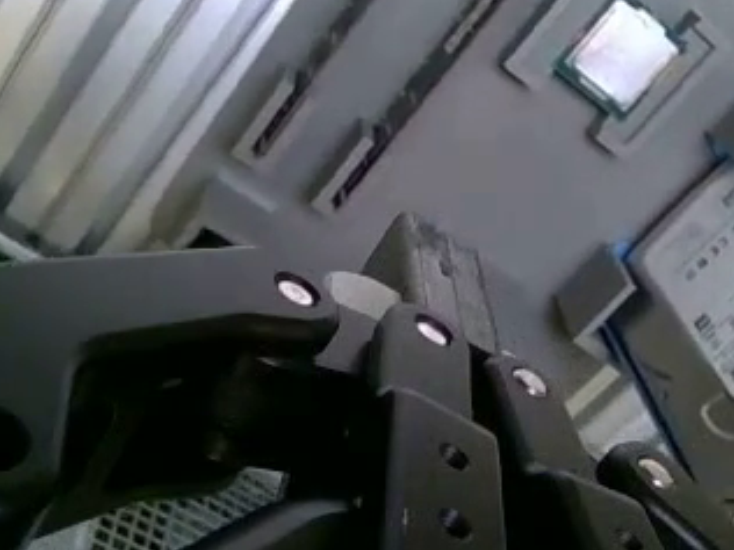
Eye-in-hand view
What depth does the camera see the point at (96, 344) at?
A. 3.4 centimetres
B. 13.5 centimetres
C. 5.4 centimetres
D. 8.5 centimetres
D.
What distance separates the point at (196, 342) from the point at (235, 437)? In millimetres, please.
15 millimetres
